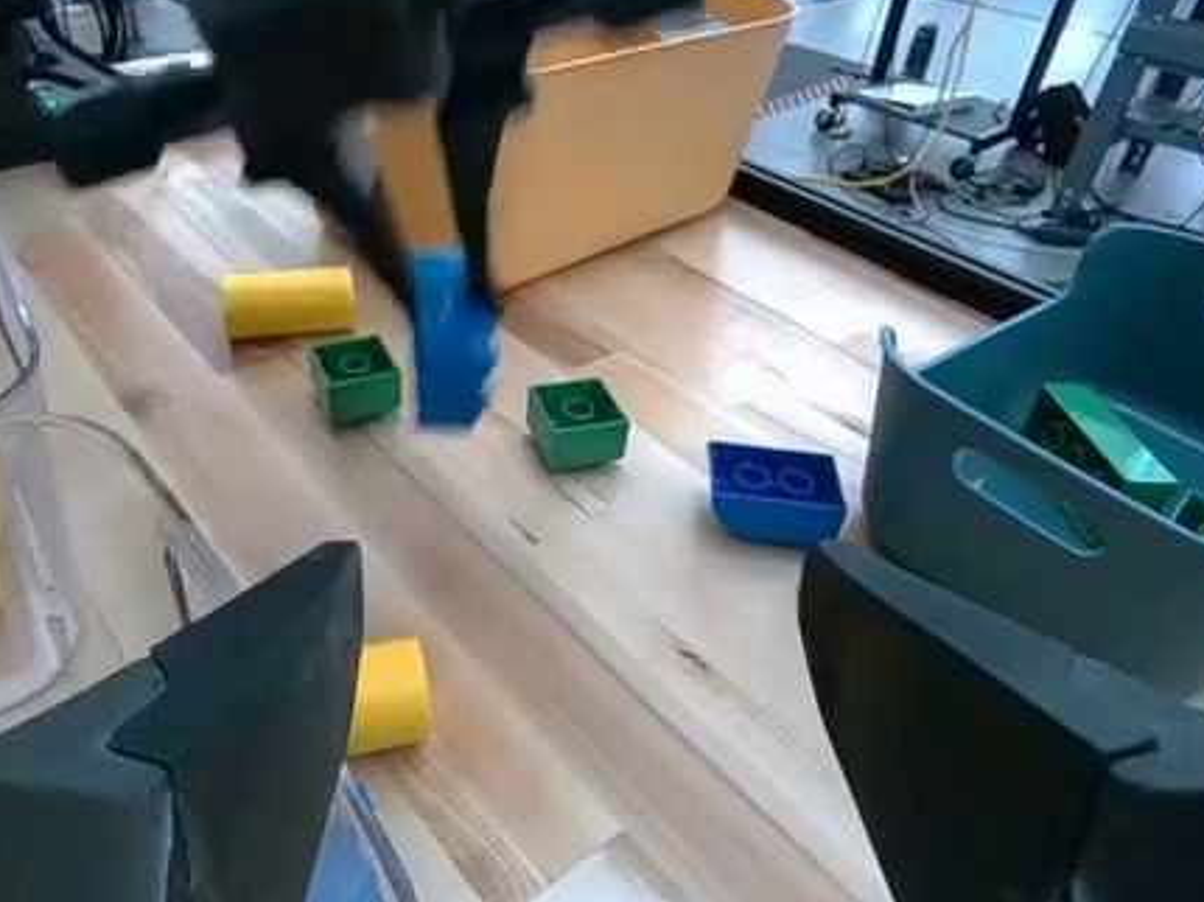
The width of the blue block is 5 centimeters.
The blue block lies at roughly 33 centimeters from the camera.
